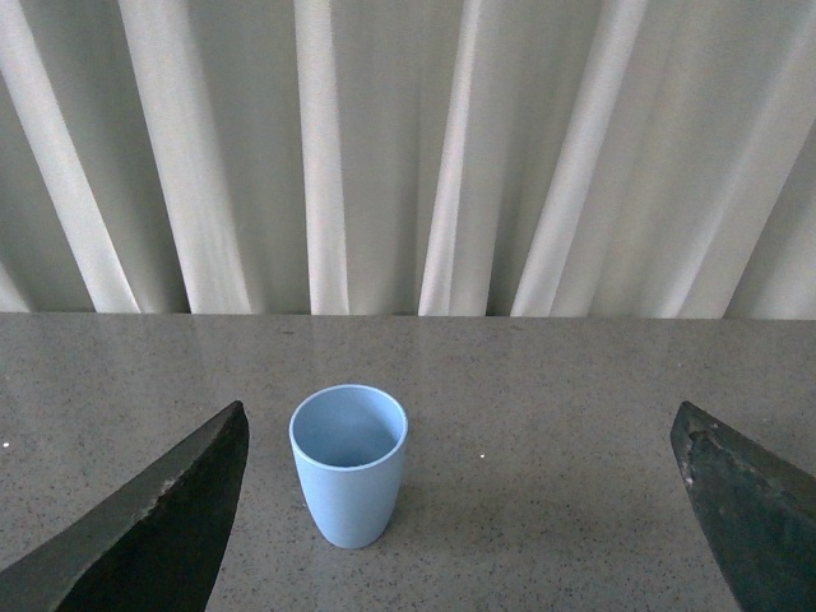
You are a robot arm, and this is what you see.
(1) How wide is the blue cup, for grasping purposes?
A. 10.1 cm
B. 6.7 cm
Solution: B. 6.7 cm
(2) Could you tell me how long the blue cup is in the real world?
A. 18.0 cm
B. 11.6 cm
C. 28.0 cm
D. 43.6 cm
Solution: B. 11.6 cm
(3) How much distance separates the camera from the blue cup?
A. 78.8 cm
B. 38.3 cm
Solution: B. 38.3 cm
